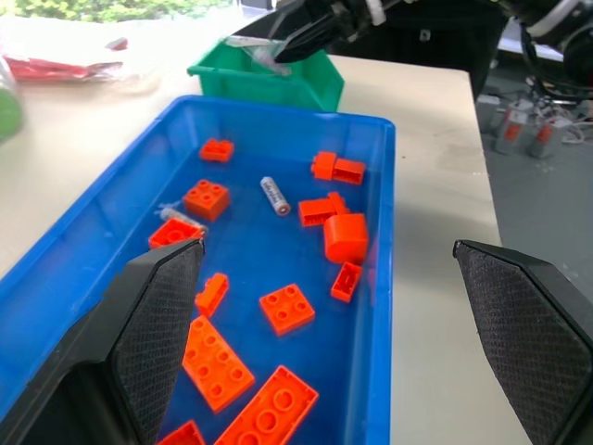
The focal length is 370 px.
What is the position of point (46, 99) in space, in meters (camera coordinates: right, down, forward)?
(-0.343, -0.175, 0.495)

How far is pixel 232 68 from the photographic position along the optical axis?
47.2 cm

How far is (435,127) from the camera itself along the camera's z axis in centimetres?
45.6

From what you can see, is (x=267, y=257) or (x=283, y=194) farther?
(x=283, y=194)

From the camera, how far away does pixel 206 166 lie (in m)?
0.376

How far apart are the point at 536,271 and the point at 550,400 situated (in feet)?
0.079

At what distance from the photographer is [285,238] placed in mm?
305

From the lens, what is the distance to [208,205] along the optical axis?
1.023 feet

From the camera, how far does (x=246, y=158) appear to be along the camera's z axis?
39.0 centimetres

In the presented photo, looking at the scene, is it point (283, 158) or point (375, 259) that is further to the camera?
point (283, 158)

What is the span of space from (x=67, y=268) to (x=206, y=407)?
13.2 centimetres

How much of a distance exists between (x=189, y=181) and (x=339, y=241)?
0.172 metres

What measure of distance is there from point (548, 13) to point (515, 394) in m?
0.354

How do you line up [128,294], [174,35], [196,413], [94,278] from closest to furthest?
[128,294] → [196,413] → [94,278] → [174,35]

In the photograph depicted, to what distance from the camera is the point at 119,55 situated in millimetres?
545

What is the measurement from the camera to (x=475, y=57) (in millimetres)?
738

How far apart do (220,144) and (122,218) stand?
0.443ft

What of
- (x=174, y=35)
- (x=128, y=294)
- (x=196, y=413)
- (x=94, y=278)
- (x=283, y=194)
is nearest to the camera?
(x=128, y=294)

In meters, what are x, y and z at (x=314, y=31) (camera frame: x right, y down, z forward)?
(0.017, -0.185, 0.342)

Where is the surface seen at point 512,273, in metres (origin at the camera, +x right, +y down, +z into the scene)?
(0.046, 0.010, 0.077)

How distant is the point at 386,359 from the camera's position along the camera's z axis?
0.173 m

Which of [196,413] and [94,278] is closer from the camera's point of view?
[196,413]

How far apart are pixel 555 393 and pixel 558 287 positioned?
0.062 ft
